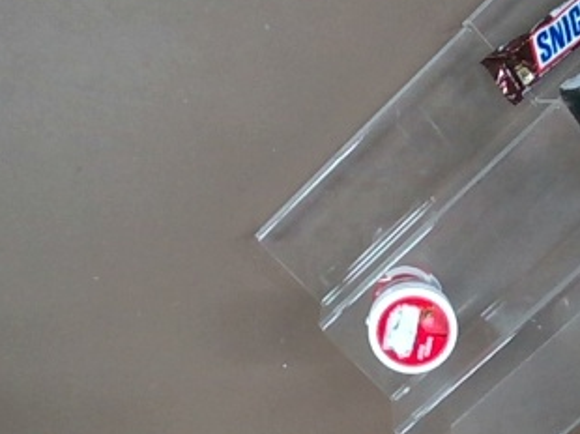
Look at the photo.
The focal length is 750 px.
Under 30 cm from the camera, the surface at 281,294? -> Nope.
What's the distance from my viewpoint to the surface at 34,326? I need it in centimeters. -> Around 63.8 cm.
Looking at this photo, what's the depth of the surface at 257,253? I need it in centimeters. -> Around 60.9 cm.
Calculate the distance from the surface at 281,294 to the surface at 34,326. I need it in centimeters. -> Around 20.5 cm.
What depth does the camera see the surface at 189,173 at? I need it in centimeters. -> Around 60.7 cm.
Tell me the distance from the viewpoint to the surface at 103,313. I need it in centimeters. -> Around 63.0 cm.
